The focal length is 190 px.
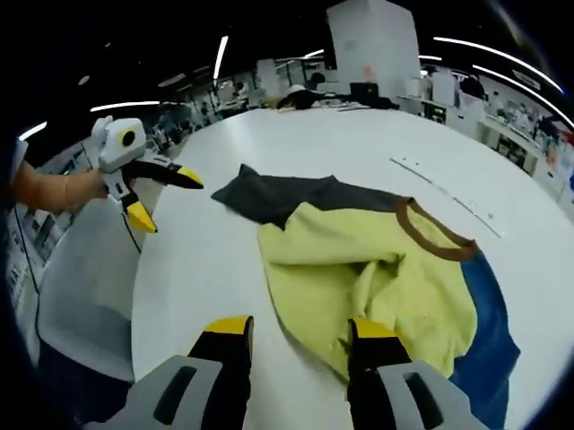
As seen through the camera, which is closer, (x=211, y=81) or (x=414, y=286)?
(x=414, y=286)

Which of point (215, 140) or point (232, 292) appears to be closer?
point (232, 292)

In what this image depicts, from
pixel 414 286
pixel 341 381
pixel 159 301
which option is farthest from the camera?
pixel 159 301

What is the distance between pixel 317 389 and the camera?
0.120 metres

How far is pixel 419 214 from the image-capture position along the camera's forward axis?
238mm

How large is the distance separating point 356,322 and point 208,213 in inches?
12.70

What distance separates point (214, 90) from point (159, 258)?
227.86 inches

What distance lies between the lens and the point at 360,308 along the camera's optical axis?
14.4 centimetres

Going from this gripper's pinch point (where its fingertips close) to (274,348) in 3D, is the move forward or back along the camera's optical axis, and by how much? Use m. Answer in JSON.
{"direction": "forward", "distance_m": 0.027}

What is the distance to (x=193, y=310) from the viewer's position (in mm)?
192

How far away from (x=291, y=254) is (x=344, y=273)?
0.064 meters

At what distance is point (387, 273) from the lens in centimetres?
16.9

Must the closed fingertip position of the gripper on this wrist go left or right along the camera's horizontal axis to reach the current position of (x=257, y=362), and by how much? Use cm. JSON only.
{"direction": "left", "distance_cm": 4.8}

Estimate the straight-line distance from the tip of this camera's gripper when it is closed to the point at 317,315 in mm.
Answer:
50

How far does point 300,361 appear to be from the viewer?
0.142m

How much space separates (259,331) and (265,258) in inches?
3.55

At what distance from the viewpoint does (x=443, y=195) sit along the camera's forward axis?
0.264 m

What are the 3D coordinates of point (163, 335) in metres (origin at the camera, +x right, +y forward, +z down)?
(-0.166, 0.168, 0.130)

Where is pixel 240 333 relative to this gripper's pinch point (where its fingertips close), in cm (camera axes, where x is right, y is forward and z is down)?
(-4.1, -4.1, -0.2)

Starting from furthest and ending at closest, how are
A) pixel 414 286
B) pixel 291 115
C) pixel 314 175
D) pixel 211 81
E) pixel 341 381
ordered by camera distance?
pixel 211 81
pixel 291 115
pixel 314 175
pixel 414 286
pixel 341 381

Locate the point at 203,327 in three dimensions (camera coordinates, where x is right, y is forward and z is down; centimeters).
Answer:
(-10.5, 17.6, 10.8)

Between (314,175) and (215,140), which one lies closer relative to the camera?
(314,175)

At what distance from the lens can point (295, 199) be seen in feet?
1.007

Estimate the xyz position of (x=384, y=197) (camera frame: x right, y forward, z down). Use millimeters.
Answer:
(138, 276, -54)

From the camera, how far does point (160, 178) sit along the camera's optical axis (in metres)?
0.236

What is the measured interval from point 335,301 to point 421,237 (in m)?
0.139

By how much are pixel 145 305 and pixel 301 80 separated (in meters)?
5.908
